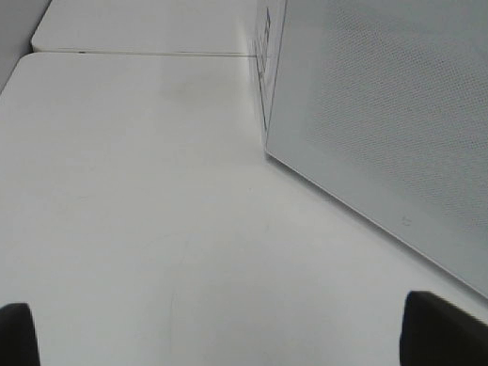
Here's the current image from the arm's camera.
How much farther forward along the tool axis is the microwave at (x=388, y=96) than the fingertips (metres)?
=> 0.258 meters
How much should the hand move in the plane normal to the approach direction to point right at the microwave (metres)?
=> 0.136 meters right; 0.024 meters up
